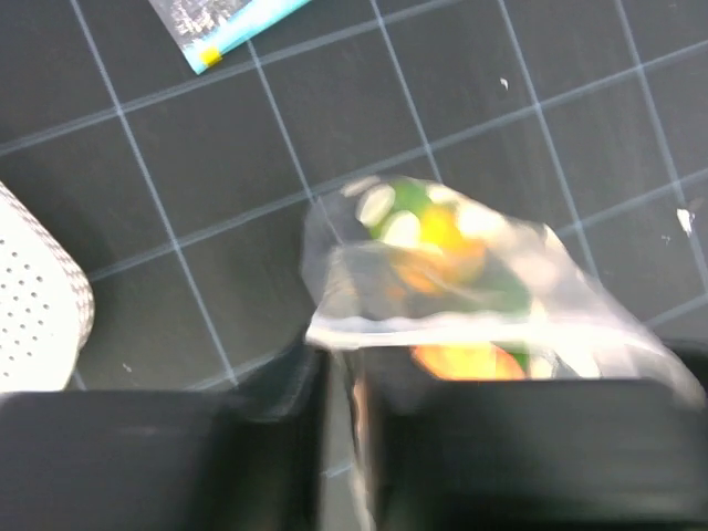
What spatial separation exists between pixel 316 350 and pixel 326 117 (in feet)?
0.903

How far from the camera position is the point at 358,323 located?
0.128 metres

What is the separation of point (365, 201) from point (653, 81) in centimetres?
28.2

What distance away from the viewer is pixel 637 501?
30mm

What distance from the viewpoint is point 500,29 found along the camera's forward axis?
359 millimetres

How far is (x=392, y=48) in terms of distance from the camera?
0.347 metres

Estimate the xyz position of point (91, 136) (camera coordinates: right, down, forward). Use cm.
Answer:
(-19.6, -9.7, 31.9)

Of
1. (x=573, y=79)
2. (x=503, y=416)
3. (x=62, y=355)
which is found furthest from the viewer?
(x=573, y=79)

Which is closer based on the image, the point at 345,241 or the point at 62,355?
the point at 62,355

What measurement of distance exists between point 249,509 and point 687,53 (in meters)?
0.510

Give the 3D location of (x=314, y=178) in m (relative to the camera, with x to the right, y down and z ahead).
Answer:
(-0.032, -0.070, 0.342)

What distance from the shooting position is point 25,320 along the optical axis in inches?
12.30

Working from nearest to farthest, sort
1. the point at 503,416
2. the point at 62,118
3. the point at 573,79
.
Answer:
the point at 503,416, the point at 62,118, the point at 573,79

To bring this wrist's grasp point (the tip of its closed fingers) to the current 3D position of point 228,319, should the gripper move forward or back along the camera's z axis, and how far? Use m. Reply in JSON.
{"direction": "forward", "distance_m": 0.188}

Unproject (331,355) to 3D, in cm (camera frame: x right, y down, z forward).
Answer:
(-0.6, 2.1, 10.5)

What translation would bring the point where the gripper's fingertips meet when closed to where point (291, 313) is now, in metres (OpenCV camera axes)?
(-0.047, 0.018, 0.194)

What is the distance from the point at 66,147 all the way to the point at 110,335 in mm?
143

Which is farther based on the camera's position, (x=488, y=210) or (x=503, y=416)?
(x=488, y=210)

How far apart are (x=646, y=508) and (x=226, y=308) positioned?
33.0 centimetres

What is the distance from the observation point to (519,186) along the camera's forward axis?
366 millimetres

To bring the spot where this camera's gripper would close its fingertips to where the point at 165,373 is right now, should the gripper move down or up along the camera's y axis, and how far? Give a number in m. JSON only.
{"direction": "down", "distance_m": 0.063}

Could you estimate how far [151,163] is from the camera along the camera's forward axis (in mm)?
325

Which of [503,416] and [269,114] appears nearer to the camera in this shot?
[503,416]

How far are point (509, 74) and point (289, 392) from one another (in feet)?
1.202

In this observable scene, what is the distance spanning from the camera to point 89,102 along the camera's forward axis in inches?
12.51

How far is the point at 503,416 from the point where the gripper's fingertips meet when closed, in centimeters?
11.7

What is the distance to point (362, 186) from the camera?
348mm
